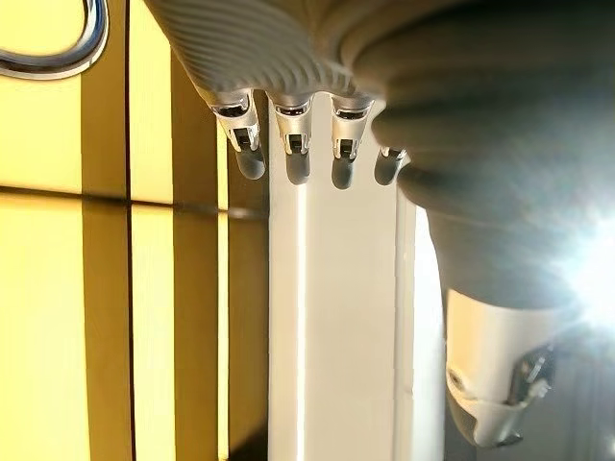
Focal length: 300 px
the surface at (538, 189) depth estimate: 62 millimetres.
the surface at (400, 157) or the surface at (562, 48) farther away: The surface at (400, 157).
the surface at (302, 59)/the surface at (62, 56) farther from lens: The surface at (62, 56).
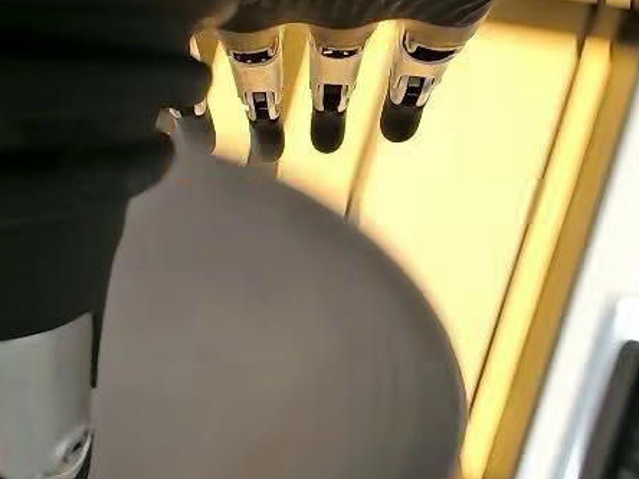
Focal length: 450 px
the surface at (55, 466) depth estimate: 80 millimetres.
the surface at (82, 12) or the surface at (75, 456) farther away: The surface at (75, 456).
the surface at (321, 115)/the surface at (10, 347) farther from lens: The surface at (321, 115).
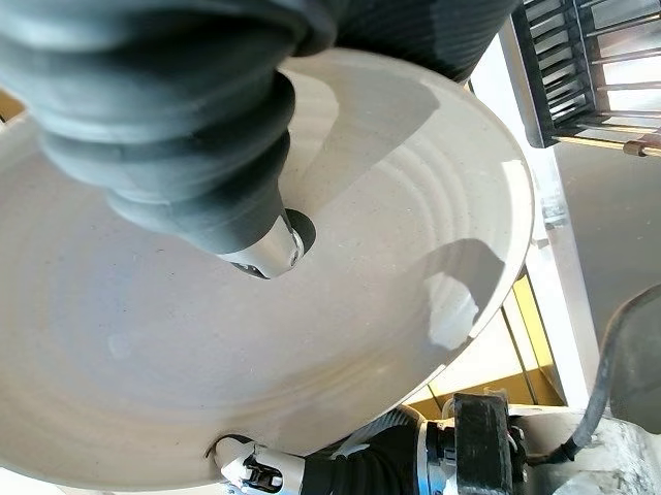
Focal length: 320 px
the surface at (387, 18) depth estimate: 75 millimetres.
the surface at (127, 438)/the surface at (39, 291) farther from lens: The surface at (127, 438).
